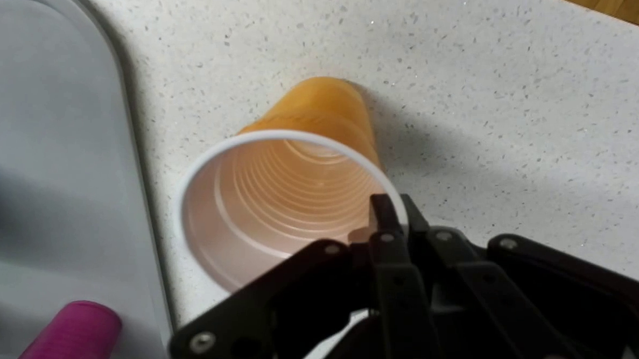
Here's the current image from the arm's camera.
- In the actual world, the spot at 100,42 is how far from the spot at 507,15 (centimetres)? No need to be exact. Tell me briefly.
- Roughly 23 cm.
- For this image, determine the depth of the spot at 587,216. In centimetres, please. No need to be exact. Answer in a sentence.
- That's 29 cm.
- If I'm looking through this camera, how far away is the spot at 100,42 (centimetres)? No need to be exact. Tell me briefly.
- 23 cm.
